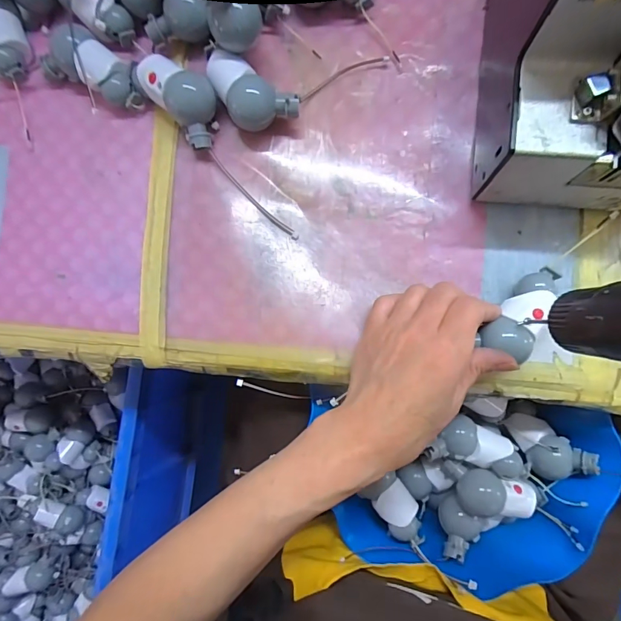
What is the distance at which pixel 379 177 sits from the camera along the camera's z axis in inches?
12.31

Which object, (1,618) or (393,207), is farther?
(1,618)

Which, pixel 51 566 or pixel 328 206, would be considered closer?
pixel 328 206

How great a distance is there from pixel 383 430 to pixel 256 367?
0.12 m

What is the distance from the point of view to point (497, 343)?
0.27 m

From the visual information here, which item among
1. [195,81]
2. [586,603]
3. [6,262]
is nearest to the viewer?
[195,81]

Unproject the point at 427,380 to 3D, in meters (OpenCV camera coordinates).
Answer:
(0.068, 0.041, 0.234)

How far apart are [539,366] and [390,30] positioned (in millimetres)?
284

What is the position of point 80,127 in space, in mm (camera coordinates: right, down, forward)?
(-186, -149, 326)

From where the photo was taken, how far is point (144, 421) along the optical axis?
0.47m

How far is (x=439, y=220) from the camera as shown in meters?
0.31

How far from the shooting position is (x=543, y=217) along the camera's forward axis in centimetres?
29.8

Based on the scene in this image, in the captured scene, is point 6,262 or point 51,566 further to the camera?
point 51,566

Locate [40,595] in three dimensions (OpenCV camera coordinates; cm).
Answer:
(-39.4, 41.6, 58.5)

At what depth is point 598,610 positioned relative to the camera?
1.227 feet

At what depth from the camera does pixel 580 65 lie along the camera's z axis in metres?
0.22

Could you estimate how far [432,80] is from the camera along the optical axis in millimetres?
314

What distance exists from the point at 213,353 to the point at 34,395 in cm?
40.6

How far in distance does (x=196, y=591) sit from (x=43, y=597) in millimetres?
552

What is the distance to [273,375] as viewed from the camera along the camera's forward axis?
317 millimetres

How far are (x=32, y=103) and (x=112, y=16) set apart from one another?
9.5cm

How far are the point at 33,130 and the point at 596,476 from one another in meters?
0.54

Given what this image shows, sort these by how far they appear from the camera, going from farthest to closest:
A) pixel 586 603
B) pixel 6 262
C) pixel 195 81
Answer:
1. pixel 586 603
2. pixel 6 262
3. pixel 195 81
